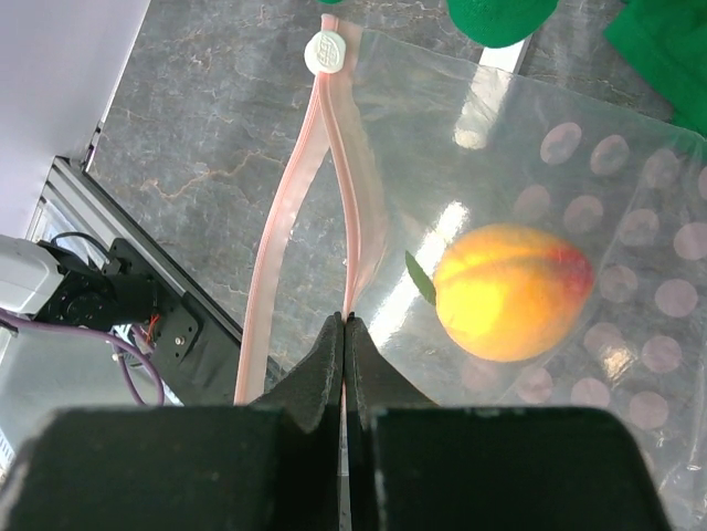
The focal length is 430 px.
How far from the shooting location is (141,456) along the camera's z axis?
0.104 feet

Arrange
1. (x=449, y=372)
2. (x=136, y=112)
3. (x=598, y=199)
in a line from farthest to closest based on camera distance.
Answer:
(x=136, y=112) → (x=449, y=372) → (x=598, y=199)

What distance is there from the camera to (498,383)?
1.114 ft

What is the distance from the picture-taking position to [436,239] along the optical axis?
0.348m

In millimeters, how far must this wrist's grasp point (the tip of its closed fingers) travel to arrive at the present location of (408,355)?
238

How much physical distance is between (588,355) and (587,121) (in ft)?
0.562

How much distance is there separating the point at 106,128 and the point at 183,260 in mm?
254

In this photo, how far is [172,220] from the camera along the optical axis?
0.550 meters

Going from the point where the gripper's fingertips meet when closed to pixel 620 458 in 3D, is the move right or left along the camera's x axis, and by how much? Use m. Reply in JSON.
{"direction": "right", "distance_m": 0.022}

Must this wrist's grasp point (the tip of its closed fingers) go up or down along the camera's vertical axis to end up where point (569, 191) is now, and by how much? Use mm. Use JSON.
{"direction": "up", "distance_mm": 74}

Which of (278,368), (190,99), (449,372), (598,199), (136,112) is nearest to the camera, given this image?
(598,199)

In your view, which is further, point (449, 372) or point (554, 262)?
point (449, 372)

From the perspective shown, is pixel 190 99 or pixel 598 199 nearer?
pixel 598 199

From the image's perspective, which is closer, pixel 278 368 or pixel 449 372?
pixel 449 372

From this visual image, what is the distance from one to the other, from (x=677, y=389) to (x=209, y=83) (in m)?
0.552

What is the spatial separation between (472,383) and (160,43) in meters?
0.566

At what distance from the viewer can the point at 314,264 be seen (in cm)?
44.8

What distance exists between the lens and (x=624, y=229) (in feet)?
0.971

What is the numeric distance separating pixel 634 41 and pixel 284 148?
321 millimetres

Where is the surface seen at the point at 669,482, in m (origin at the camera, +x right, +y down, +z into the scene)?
(0.226, 0.153, 0.304)

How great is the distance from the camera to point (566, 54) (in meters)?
0.338

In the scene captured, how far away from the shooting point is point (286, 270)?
0.464m

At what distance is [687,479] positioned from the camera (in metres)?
0.300

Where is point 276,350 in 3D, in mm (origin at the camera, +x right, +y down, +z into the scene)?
(-81, 91, 470)

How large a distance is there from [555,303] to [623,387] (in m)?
0.075

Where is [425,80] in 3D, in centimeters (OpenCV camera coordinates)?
(6.2, -15.6, 36.0)

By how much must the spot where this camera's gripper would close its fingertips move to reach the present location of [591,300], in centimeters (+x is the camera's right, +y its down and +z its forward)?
(17.2, 0.3, 15.5)
